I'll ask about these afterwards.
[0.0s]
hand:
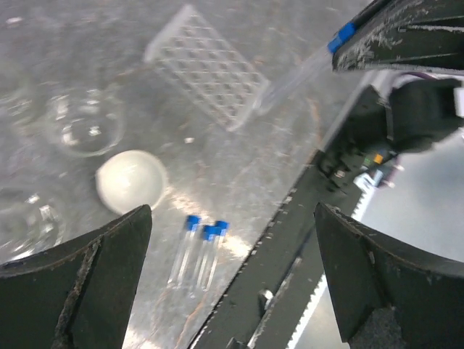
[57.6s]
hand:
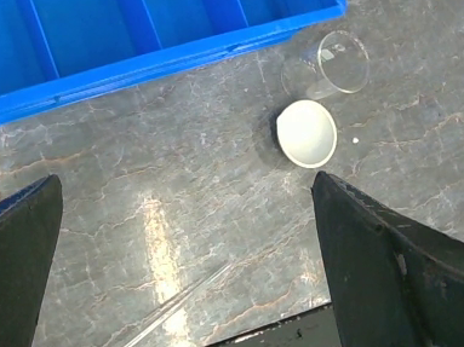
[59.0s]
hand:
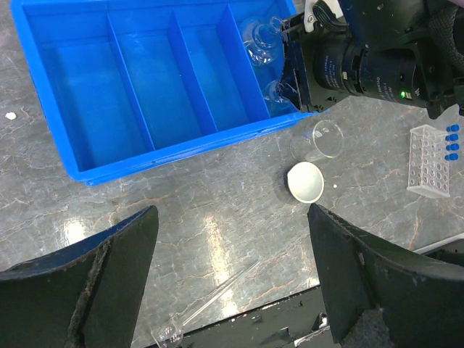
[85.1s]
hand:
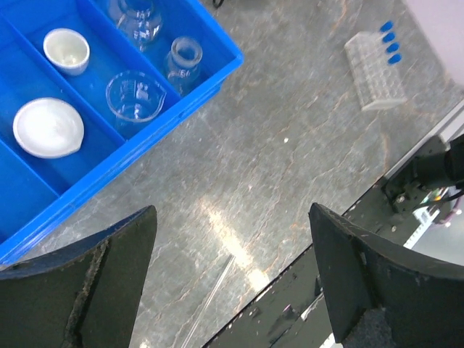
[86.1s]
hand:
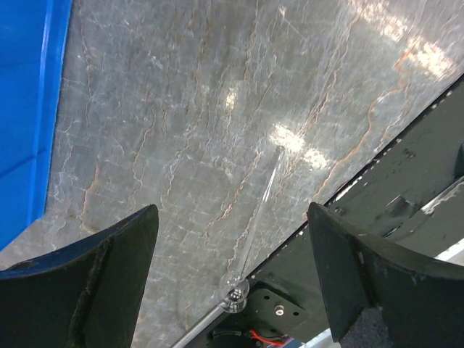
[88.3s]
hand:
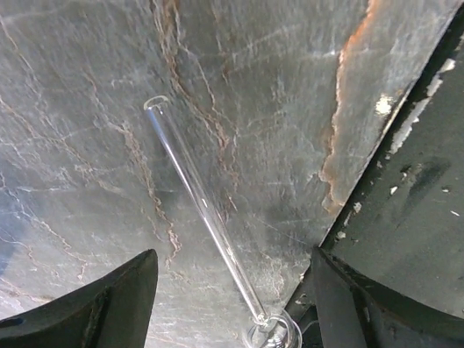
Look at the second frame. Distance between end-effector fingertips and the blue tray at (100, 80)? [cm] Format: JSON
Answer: {"estimate_cm": 18.9}
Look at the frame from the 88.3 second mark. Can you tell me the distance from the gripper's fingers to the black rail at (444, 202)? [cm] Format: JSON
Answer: {"estimate_cm": 8.2}
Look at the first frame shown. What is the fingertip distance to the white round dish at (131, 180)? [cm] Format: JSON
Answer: {"estimate_cm": 17.7}
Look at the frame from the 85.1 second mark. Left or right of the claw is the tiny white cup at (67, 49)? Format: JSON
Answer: {"estimate": "left"}
